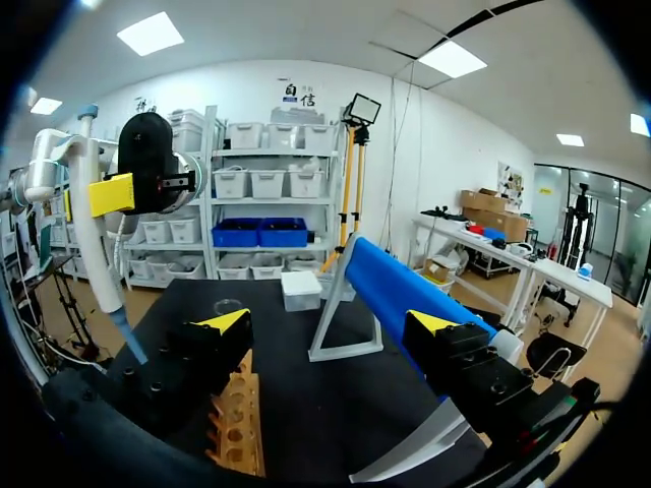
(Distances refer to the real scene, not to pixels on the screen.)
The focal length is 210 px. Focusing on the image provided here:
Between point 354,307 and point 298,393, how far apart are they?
0.328 m

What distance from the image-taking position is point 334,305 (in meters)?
0.368

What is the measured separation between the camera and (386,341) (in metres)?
0.458

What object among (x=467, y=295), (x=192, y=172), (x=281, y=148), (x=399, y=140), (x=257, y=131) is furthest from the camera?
(x=399, y=140)

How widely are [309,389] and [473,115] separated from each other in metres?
4.115

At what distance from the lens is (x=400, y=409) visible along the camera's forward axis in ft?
0.883

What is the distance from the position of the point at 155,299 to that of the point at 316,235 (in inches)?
75.81

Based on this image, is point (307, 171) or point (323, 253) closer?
point (307, 171)

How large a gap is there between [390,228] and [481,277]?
5.211 ft

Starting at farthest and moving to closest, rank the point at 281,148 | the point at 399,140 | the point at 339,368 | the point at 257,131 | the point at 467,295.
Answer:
1. the point at 399,140
2. the point at 467,295
3. the point at 281,148
4. the point at 257,131
5. the point at 339,368

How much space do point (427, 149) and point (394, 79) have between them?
108.3 centimetres

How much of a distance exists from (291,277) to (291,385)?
0.351 meters

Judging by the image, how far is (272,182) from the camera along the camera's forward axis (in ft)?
5.370

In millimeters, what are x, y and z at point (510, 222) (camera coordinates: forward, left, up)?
(2159, -2457, 211)

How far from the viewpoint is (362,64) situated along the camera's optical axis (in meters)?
1.944

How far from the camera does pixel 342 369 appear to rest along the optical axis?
1.225 feet

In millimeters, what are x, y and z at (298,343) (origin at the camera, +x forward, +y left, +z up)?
(446, 72, -242)

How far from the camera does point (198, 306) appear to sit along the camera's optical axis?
0.527 metres

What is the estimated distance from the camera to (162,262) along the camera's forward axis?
5.584 ft

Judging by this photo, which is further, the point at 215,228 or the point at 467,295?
the point at 467,295

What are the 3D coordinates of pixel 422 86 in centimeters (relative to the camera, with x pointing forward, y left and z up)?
(227.6, -131.0, 213.3)

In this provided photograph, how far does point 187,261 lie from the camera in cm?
184.7

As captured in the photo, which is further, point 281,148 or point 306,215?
point 306,215
